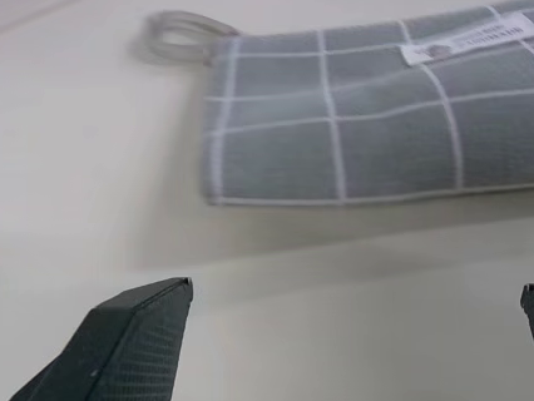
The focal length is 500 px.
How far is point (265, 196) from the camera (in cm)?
16.9
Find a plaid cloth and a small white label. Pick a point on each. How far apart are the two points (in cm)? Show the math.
Plaid cloth: pixel (321, 118), depth ≈ 18.1 cm
Small white label: pixel (512, 28), depth ≈ 20.7 cm
Gap in the image plane ≈ 9.3 cm
Depth gap = 20.7 - 18.1 = 2.6 cm
Straight-line distance = sqrt(gap in the image plane^2 + depth gap^2) = sqrt(9.3^2 + 2.6^2) = 9.7 cm
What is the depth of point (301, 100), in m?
0.195
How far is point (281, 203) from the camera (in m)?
0.169
